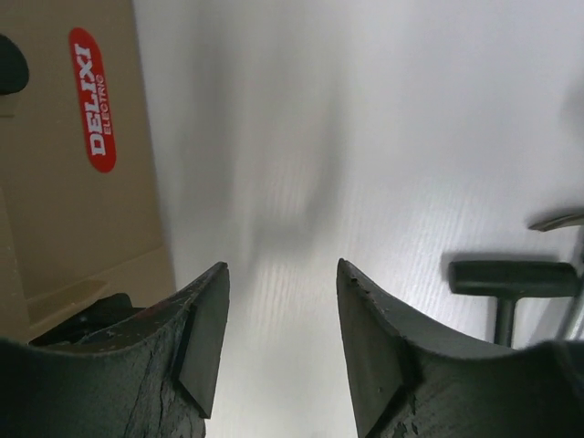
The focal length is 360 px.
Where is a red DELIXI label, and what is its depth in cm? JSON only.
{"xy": [88, 64], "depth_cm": 19.6}
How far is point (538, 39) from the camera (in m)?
0.21
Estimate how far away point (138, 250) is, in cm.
23.0
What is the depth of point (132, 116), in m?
0.24
